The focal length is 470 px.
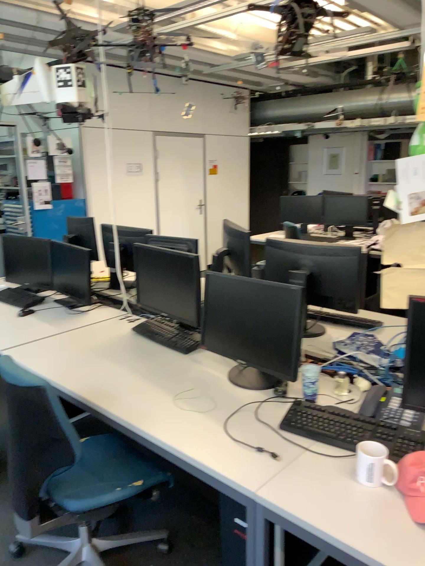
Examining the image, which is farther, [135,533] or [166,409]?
[135,533]

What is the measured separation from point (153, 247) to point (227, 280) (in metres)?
0.58

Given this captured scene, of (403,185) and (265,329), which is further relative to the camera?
(265,329)

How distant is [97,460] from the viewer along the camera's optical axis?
194 centimetres

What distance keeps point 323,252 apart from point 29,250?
7.05ft

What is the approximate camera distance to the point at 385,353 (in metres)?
2.15

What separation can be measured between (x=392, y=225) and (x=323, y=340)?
0.99 meters

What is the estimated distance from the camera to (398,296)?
1.58 meters

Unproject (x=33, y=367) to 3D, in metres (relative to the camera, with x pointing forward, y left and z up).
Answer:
(2.12, 0.80, -0.41)

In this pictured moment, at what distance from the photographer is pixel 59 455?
5.23 feet

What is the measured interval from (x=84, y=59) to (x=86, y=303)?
4.87ft

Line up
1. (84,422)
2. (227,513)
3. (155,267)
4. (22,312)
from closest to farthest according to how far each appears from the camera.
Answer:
(227,513), (155,267), (84,422), (22,312)

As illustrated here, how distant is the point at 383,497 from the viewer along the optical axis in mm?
1273

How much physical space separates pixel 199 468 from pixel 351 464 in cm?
46

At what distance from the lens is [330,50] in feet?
5.56

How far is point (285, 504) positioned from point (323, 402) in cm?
56

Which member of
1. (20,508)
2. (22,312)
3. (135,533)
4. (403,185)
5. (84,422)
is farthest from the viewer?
(22,312)

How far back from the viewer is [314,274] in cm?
247

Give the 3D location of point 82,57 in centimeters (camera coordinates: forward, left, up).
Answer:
(253, 70, 118)

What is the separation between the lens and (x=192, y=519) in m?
2.23

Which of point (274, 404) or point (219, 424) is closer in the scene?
point (219, 424)

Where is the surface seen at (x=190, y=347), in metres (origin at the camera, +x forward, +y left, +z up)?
(2.32, 0.10, -0.35)

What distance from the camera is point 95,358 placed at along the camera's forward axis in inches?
88.3
